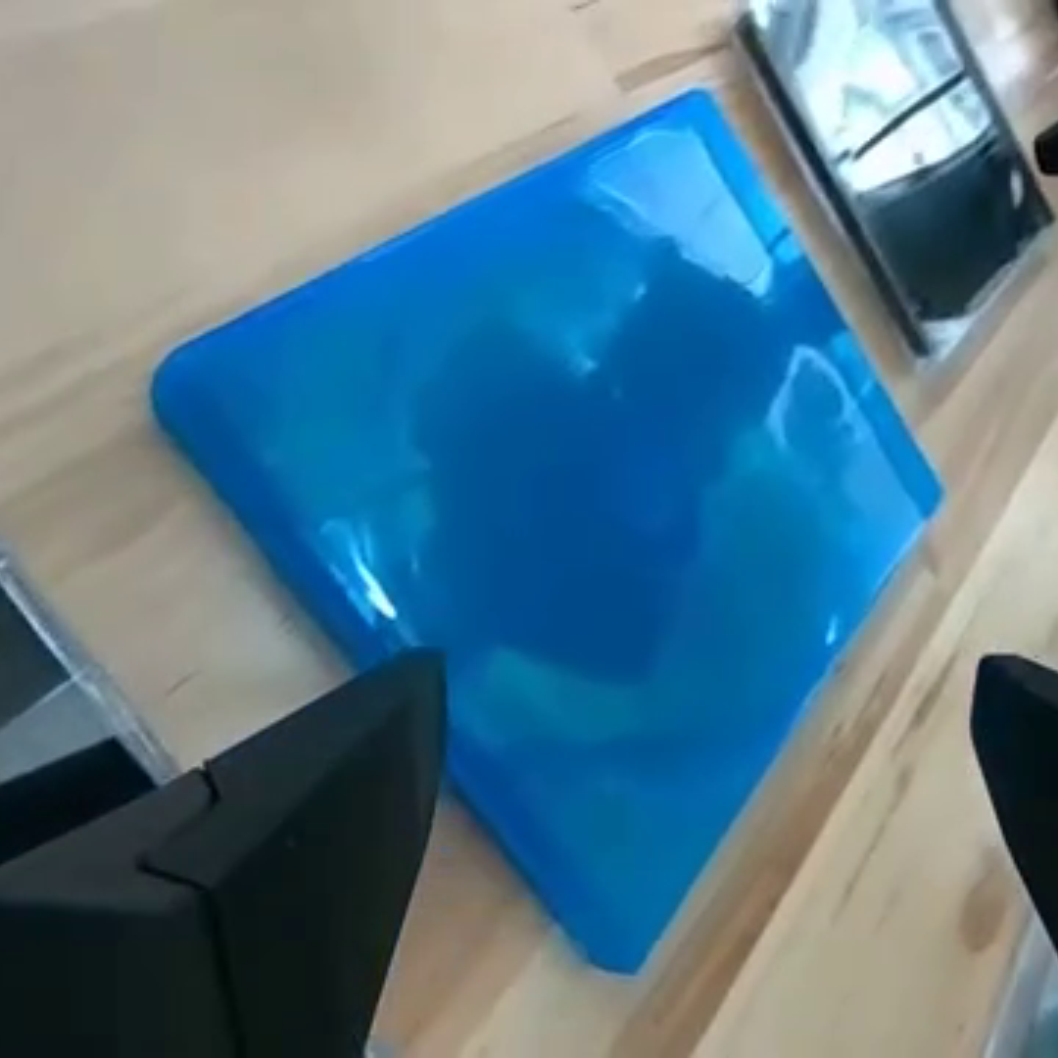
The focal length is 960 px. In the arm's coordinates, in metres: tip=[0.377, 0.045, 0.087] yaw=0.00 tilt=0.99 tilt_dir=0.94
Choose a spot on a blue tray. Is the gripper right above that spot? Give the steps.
Blue tray: at (548, 442)
Going straight down, the gripper lands at: (384, 782)
Offset right in the image ≈ 0.020 m
Offset up in the image ≈ 0.068 m
Image right, in the arm's axes = (cos(yaw), sin(yaw)) = (cos(0.00), sin(0.00)) = (1.000, 0.000)
Image up, in the arm's axes = (-sin(yaw), cos(yaw)) = (0.000, 1.000)
Move = offset right · image right + offset up · image up = 0.020 · (1.000, 0.000) + 0.068 · (0.000, 1.000) = (0.020, 0.068) m
Target = tip + move = (0.377, 0.045) + (0.020, 0.068) = (0.397, 0.113) m
Distance to move = √(0.020² + 0.068²) = 0.071 m
Lined up (within 0.02 m)? 0.071 ≥ 0.02, so no
